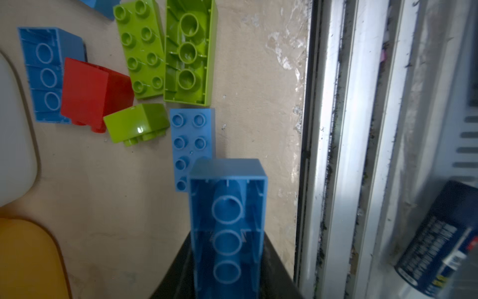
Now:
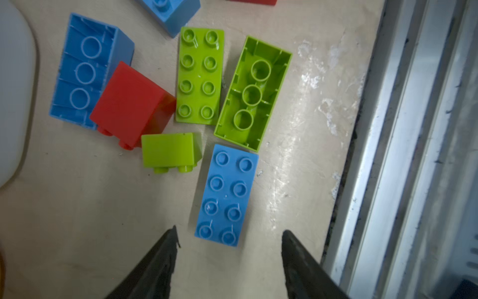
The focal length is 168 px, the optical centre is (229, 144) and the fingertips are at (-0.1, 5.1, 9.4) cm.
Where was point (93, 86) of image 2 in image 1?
[58, 87]
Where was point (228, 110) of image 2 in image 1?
[171, 73]
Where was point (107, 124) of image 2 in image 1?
[76, 116]
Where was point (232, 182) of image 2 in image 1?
[192, 138]
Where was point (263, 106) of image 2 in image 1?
[201, 60]
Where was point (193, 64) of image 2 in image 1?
[131, 40]
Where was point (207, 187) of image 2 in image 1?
[173, 148]
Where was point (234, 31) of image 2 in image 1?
out of view
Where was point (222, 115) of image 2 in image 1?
[166, 80]
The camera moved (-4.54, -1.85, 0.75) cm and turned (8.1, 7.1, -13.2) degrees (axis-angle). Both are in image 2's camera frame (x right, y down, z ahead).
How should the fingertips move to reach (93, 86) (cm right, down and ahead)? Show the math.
In image 1: (58, 87)
Lens distortion: small
With the camera's turn undone = (58, 87) rotated by (-8.1, -7.1, 13.2) degrees = (39, 64)
Disparity in x = 39 - 93 = -54 px
Pixels from centre = 39 - 229 = -190 px
Depth = (focal length × move right - pixels from centre × move ahead) / disparity = (168 × (-4.54) - (-190) × 0.75) / (-54) = (-762.72 - (-142.5)) / (-54) = -620.22 / (-54) = 11.5 cm
Right of the camera ≈ -9.3 cm
Down from the camera ≈ -3.7 cm
From the fingertips = (right, down, depth) - fingertips = (-9.3, -3.7, 11.5) - (-0.1, 5.1, 9.4) = (-9.2, -8.8, 2.1) cm
Would the fingertips close on that exact spot? no
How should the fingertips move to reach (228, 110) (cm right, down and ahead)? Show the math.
In image 1: (171, 73)
Lens distortion: small
With the camera's turn undone = (171, 73) rotated by (-8.1, -7.1, 13.2) degrees = (166, 84)
Disparity in x = 166 - 228 = -62 px
Pixels from centre = 166 - 229 = -63 px
Depth = (focal length × move right - pixels from centre × move ahead) / disparity = (168 × (-4.54) - (-63) × 0.75) / (-62) = (-762.72 - (-47.25)) / (-62) = -715.47 / (-62) = 11.5 cm
Right of the camera = (x - centre x) × depth / focal length = (228 - 229) × 11.5 / 168 = -0.1 cm
Down from the camera = (y - centre y) × depth / focal length = (110 - 144) × 11.5 / 168 = -2.3 cm
From the fingertips = (right, down, depth) - fingertips = (-0.1, -2.3, 11.5) - (-0.1, 5.1, 9.4) = (0.0, -7.4, 2.1) cm
Would the fingertips close on that exact spot? no
